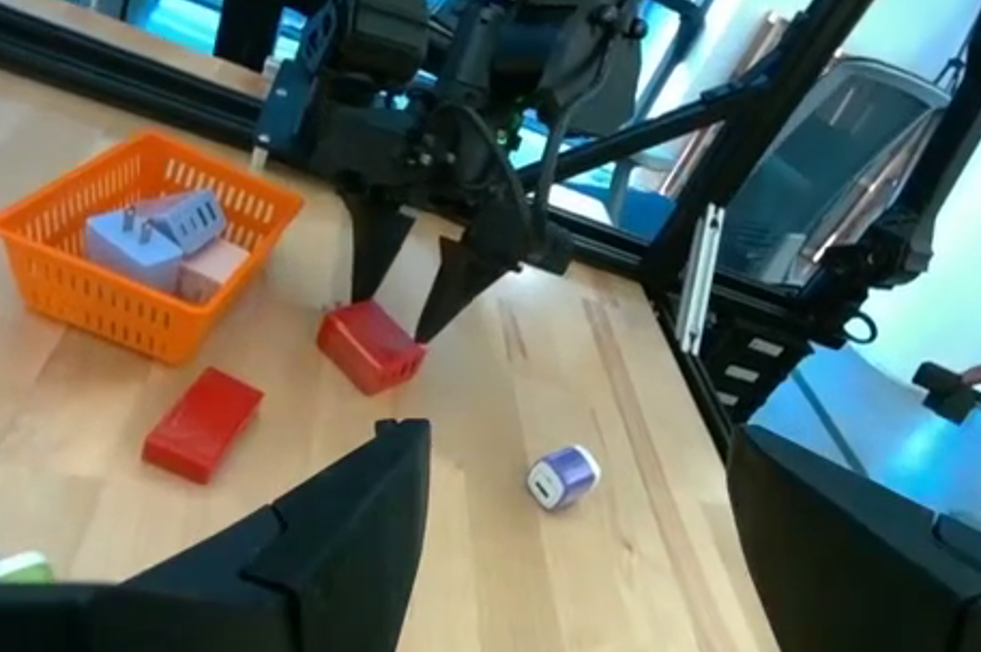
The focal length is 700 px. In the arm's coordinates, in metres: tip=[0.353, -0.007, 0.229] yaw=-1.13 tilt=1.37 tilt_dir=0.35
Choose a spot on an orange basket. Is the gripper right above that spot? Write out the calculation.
Orange basket: at (142, 239)
Where the gripper would land: below the picture
Gap right in the picture: about -0.157 m
Gap up in the picture: about 0.260 m
Picture right, in the arm's axes = (cos(yaw), sin(yaw)) = (cos(-1.13), sin(-1.13)) = (0.427, -0.904)
Picture up, in the arm's axes = (-sin(yaw), cos(yaw)) = (0.904, 0.427)
Move = gap right * picture right + gap up * picture up = -0.157 * (0.427, -0.904) + 0.260 * (0.904, 0.427) = (0.168, 0.253) m
Goal = tip + move = (0.353, -0.007) + (0.168, 0.253) = (0.521, 0.246) m
Distance to move = sqrt(0.168^2 + 0.253^2) = 0.304 m
Lined up (within 0.02 m)? 0.304 >= 0.02, so no
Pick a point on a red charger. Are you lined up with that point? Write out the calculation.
Red charger: at (370, 346)
Where the gripper would land: below the picture
Gap right in the picture: about -0.021 m
Gap up in the picture: about 0.288 m
Picture right, in the arm's axes = (cos(yaw), sin(yaw)) = (cos(-1.13), sin(-1.13)) = (0.427, -0.904)
Picture up, in the arm's axes = (-sin(yaw), cos(yaw)) = (0.904, 0.427)
Move = gap right * picture right + gap up * picture up = -0.021 * (0.427, -0.904) + 0.288 * (0.904, 0.427) = (0.251, 0.142) m
Goal = tip + move = (0.353, -0.007) + (0.251, 0.142) = (0.604, 0.135) m
Distance to move = sqrt(0.251^2 + 0.142^2) = 0.288 m
Lined up (within 0.02 m)? 0.288 >= 0.02, so no
